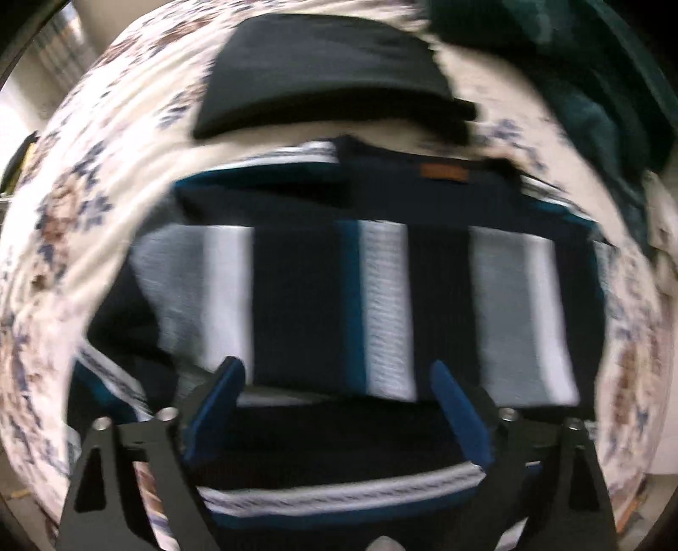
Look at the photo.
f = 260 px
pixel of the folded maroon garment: not in frame
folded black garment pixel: x=326, y=71
